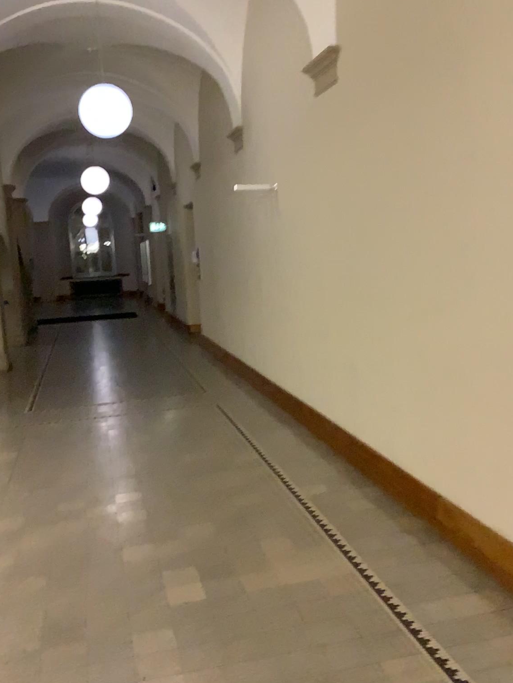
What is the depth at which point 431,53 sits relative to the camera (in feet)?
12.9

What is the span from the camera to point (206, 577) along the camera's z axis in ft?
12.9

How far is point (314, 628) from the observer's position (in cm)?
337

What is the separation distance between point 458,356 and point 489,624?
1.40 metres

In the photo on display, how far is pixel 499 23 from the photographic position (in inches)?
130

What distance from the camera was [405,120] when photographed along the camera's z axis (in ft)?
14.2

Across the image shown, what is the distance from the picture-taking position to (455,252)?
391cm

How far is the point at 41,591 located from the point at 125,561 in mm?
497

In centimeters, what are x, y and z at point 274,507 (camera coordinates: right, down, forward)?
(12, 112, 487)

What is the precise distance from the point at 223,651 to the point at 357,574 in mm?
945

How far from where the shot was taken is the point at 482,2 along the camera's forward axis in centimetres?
341

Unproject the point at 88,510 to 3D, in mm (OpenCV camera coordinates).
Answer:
(-1151, 1160, 4982)

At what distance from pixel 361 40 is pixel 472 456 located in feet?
9.34

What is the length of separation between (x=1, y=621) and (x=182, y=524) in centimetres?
134

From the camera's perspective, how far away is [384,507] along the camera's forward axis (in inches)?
193

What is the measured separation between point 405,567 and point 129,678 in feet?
5.23

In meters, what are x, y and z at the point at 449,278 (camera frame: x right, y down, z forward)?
(1.09, -0.36, 4.02)

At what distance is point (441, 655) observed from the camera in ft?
10.1
